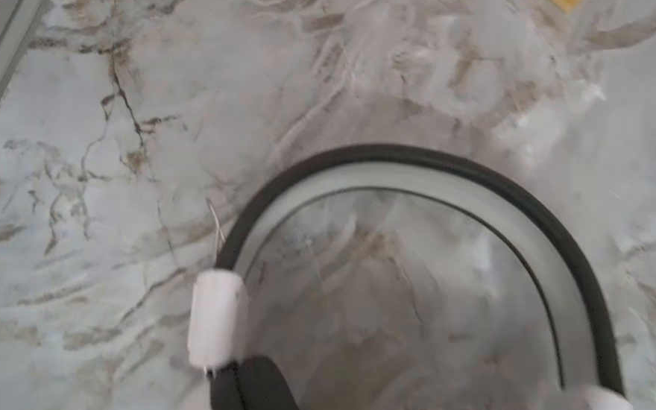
### Find the depth of the black headband near x=471, y=191. Report lengths in centimetres. Answer in JSON.
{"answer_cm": 23.0}

### Estimate the camera's range to the point at x=426, y=302. Report lengths in centimetres. Answer in JSON.
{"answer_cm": 24.0}

### From where this photo was taken, how far away is the point at x=595, y=238? Report lengths in centimetres. Answer in JSON.
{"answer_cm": 24.7}

### Depth reading at the point at x=310, y=298? Report lengths in centimetres. Answer in JSON.
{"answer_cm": 24.1}

### The black headband near x=471, y=191 is how far from the point at x=426, y=302? Report lengths in centimetres. Answer in JSON.
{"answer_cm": 5.3}

### the camera and the point at x=513, y=267 more than 60 cm apart? Answer in JSON.
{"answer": false}

### depth from camera for the point at x=357, y=247
Report lengths in centimetres. Answer in JSON.
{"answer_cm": 24.7}

